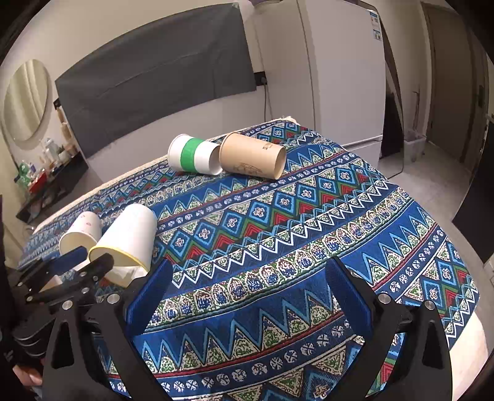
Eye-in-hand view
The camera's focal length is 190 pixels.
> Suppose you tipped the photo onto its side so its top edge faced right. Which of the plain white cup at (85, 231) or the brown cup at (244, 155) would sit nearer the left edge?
the plain white cup
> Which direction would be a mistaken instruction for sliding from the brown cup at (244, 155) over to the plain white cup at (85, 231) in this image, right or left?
right
